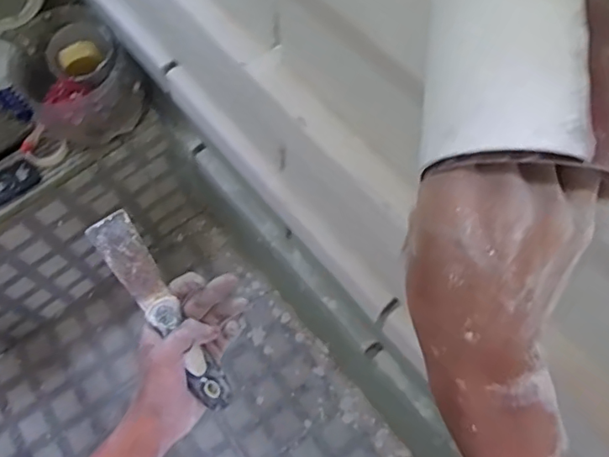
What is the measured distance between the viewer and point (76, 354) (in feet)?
5.176

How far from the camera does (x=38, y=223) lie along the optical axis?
1.281 meters

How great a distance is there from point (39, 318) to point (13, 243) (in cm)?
36.7

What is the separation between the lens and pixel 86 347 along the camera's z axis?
5.193 feet

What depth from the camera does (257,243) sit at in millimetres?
1249

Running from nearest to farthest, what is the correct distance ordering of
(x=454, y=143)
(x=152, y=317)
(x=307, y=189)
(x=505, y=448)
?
1. (x=454, y=143)
2. (x=505, y=448)
3. (x=152, y=317)
4. (x=307, y=189)

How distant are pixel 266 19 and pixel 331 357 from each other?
1130mm

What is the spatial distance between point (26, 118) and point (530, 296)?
4.422 feet

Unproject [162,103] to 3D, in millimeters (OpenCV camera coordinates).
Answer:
(-342, -300, 1298)

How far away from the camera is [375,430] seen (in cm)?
151.0

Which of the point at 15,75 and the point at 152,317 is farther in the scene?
the point at 15,75

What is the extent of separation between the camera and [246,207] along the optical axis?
1.207m

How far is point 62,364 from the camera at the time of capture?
1565 mm

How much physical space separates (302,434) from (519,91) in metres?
1.450

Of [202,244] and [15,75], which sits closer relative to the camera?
[15,75]

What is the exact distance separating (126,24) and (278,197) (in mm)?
477

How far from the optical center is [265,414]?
1.516 metres

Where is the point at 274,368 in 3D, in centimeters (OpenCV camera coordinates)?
(-8.8, 40.8, 157.9)

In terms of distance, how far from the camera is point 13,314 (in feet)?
4.787

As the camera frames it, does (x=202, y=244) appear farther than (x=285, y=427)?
Yes

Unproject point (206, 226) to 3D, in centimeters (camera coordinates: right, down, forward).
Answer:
(-32.6, -0.7, 179.3)

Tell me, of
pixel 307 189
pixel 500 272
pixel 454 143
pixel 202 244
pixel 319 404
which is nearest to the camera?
pixel 454 143

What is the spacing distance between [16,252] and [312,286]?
729mm
